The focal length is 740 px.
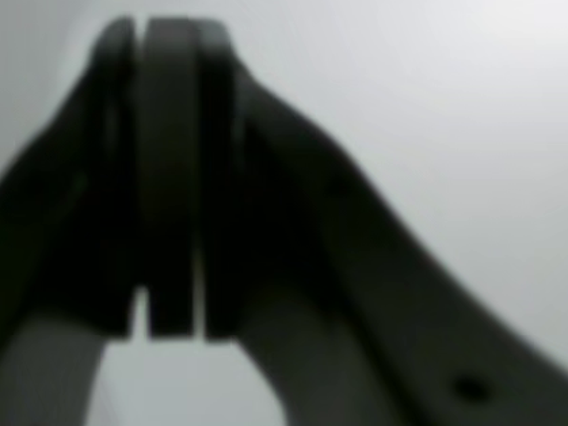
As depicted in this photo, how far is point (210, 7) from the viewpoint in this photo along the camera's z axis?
0.19 metres

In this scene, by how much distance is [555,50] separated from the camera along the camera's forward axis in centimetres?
23.8

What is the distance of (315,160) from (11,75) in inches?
4.40

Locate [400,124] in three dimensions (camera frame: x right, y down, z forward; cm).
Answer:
(3.3, -2.6, 21.9)

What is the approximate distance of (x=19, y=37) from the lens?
6.73 inches

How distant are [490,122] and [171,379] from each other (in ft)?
0.39

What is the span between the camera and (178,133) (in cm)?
9.2

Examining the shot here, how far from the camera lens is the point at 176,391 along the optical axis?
202 mm

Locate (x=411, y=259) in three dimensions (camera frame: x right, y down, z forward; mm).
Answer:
(12, 4, 75)

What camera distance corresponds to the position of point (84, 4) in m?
0.18

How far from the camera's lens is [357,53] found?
8.26 inches

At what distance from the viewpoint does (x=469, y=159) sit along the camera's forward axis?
0.23m

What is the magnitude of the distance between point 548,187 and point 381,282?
0.19 metres

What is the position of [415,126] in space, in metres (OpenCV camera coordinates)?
(0.037, -0.026, 0.221)

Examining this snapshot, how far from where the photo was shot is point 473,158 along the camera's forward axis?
0.755 ft
